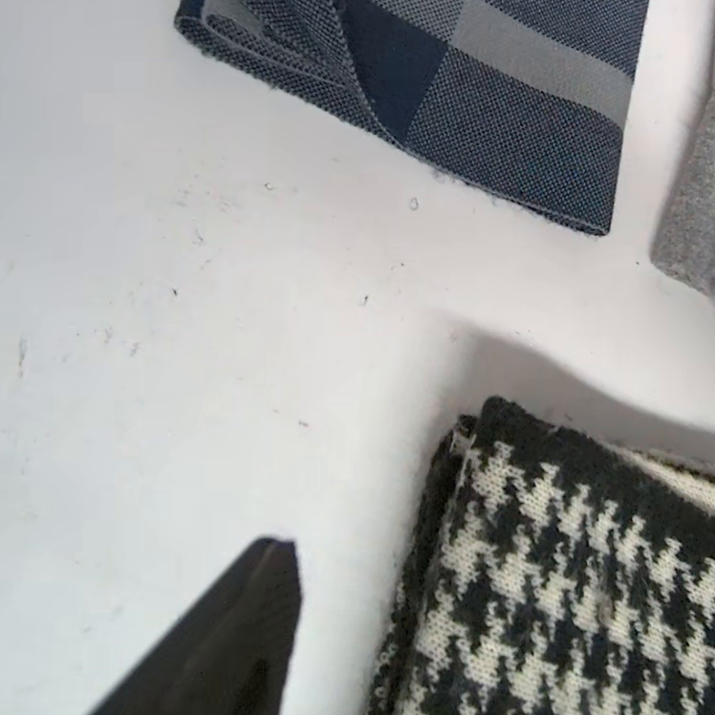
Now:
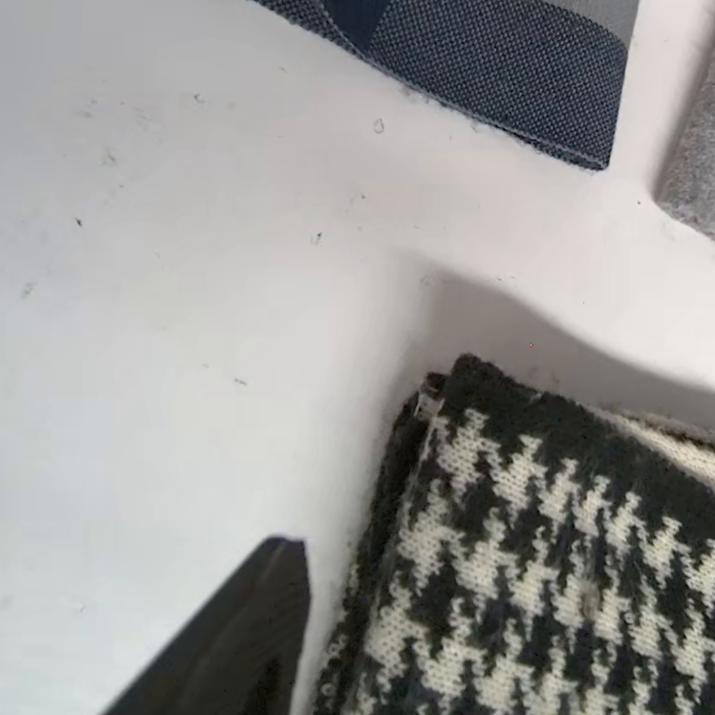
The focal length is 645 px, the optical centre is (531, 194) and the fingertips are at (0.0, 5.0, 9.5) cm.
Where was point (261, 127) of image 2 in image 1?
[319, 208]
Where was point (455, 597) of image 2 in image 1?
[490, 601]
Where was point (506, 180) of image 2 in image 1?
[522, 246]
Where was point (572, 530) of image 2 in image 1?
[586, 547]
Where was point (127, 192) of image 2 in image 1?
[213, 266]
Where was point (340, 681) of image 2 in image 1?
[393, 679]
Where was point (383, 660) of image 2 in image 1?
[432, 655]
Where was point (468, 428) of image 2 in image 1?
[497, 457]
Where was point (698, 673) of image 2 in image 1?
[700, 677]
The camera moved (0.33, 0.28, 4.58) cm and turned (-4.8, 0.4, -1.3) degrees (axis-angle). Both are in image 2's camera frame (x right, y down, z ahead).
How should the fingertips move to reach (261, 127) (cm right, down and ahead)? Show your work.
Same point in image 1: (319, 208)
Lens distortion: small
Without the rotation = (319, 208) rotated by (4.8, -0.4, 1.3) degrees = (314, 149)
Shift in x = 314 - 261 = 53 px
Pixels from centre = 314 - 531 = -217 px
Depth = (focal length * move right - pixels from centre * move ahead) / shift = (645 * 0.33 - (-217) * 4.58) / 53 = (212.85 - (-993.86)) / 53 = 1206.71 / 53 = 22.8 cm
Right of the camera ~ -9.6 cm
Down from the camera ~ -2.2 cm
Offset = (right, down, depth) - fingertips = (-9.6, -2.2, 22.8) - (0.0, 5.0, 9.5) = (-9.6, -7.2, 13.3) cm
Between the fingers? no
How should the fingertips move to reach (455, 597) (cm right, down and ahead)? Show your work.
Same point in image 1: (490, 601)
Lens distortion: small
Without the rotation = (490, 601) rotated by (4.8, -0.4, 1.3) degrees = (479, 528)
Shift in y = 528 - 597 = -69 px
Pixels from centre = 528 - 194 = 334 px
Depth = (focal length * move down - pixels from centre * move ahead) / shift = (645 * 0.28 - 334 * 4.58) / (-69) = (180.6 - 1529.72) / (-69) = -1349.12 / (-69) = 19.6 cm
Right of the camera ~ -2.3 cm
Down from the camera ~ 11.5 cm
Offset = (right, down, depth) - fingertips = (-2.3, 11.5, 19.6) - (0.0, 5.0, 9.5) = (-2.3, 6.5, 10.1) cm
Between the fingers? no
